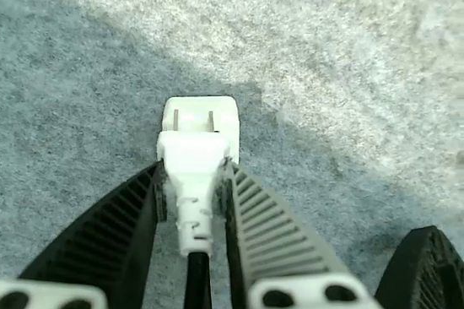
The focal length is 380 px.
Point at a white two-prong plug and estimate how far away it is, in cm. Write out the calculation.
Position in the image: (198, 137)
Endpoints: (198, 97), (198, 252)
Span in the image = 252 − 97 = 155 px
Physical span ≈ 5.5 cm
Distance from the camera = focal length × physical span / span in the image = 380 × 5.5 / 155 = 13.5 cm
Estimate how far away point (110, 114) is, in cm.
16.4
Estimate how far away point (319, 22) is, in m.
0.14
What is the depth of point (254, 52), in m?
0.15
